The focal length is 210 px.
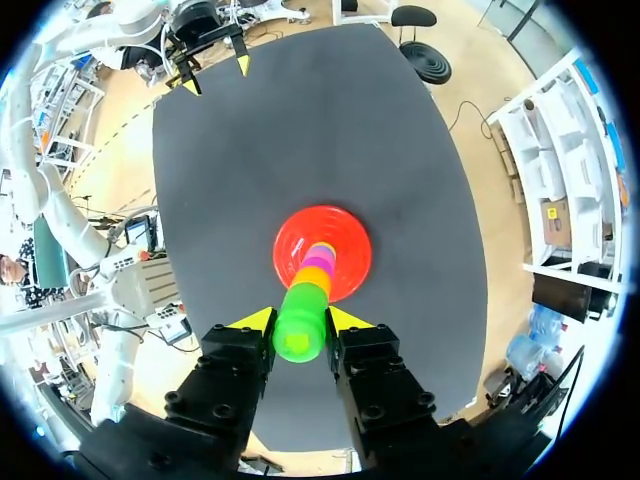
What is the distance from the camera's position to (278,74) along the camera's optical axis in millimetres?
376

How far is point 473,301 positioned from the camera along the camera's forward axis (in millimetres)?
330

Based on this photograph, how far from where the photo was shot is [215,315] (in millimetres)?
405

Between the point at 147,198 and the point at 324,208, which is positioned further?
the point at 147,198

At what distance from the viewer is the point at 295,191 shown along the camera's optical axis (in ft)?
1.24

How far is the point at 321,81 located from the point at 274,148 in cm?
18.6

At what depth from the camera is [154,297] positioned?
0.51 m

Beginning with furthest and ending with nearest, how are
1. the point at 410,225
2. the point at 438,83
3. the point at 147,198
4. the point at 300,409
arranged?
the point at 147,198, the point at 438,83, the point at 300,409, the point at 410,225

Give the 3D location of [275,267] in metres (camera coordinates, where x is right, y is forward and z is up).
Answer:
(-0.056, 0.361, -0.058)

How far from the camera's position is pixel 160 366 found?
1.34m

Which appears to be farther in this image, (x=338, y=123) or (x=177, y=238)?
(x=177, y=238)

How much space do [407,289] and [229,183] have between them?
0.40 meters

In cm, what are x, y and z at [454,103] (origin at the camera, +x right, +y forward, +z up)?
(102.8, 100.3, 91.7)

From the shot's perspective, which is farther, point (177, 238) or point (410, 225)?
point (177, 238)

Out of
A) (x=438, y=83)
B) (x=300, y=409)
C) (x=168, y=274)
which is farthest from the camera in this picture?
(x=438, y=83)

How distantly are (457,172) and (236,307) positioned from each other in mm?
525

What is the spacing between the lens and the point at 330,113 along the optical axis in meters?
0.36

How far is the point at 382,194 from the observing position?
357mm

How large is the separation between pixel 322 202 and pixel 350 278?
0.461 feet

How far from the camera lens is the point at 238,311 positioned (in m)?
0.40

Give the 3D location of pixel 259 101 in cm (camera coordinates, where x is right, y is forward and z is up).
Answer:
(-10.4, 38.2, 28.5)

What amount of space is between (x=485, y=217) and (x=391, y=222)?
1.19 metres

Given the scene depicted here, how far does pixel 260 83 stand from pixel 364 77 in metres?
0.23
